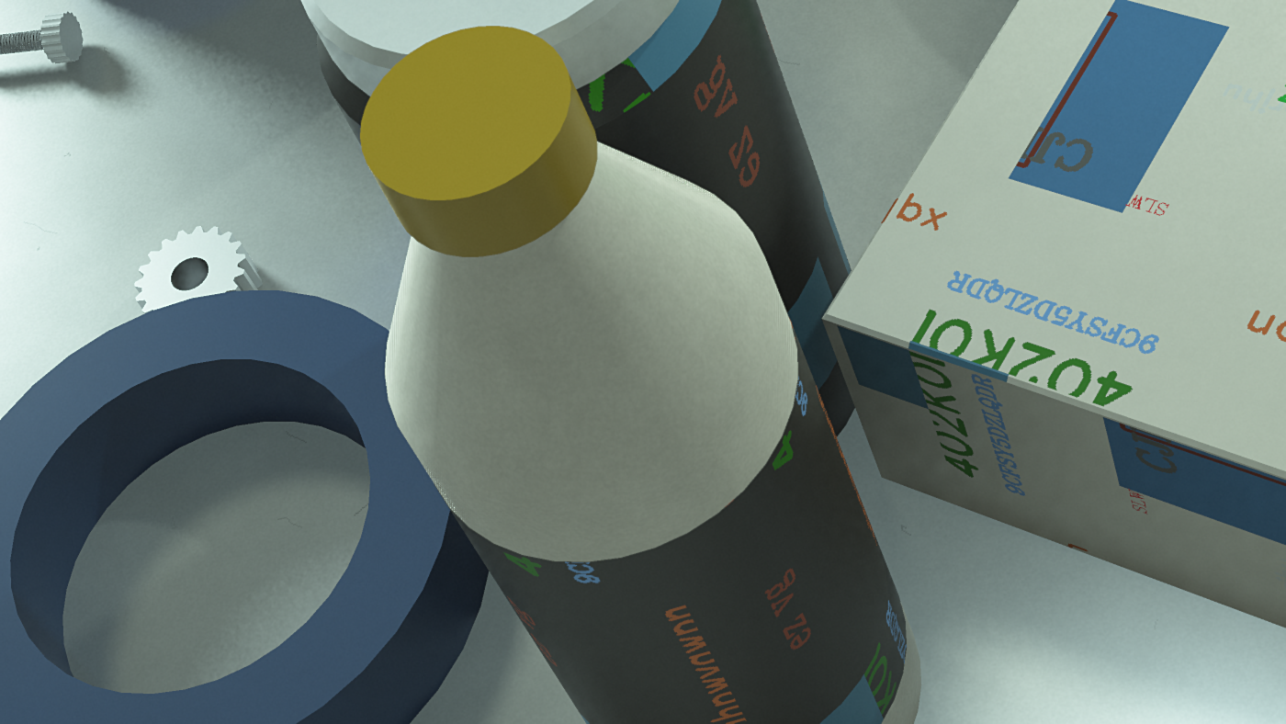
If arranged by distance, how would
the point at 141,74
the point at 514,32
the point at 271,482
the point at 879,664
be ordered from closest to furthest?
1. the point at 514,32
2. the point at 879,664
3. the point at 271,482
4. the point at 141,74

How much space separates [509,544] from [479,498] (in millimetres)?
13

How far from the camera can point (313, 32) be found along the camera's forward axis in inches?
24.80

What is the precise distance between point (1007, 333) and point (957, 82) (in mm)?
120

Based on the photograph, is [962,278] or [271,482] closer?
[962,278]

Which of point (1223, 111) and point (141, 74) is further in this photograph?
point (141, 74)

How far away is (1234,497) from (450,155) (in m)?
0.161

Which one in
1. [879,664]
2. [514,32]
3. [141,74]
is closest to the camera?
[514,32]

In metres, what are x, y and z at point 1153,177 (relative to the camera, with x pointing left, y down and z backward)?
(-0.090, -0.032, -0.472)

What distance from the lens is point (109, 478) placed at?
56.4 cm

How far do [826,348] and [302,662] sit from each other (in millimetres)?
114

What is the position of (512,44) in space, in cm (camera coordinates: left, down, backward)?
(1.8, -4.3, -36.8)

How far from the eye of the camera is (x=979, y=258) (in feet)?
1.551

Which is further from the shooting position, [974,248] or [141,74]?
[141,74]

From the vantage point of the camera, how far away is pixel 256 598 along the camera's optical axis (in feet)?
1.784

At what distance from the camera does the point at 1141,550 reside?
484 mm

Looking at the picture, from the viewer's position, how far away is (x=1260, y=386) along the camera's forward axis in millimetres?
443

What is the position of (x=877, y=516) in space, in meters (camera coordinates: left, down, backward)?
(-0.045, 0.030, -0.515)

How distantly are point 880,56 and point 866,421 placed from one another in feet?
0.361

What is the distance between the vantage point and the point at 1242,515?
0.452 metres

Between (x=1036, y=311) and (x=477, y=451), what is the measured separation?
0.394 feet

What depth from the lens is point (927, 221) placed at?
18.91 inches

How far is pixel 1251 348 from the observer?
1.469 feet
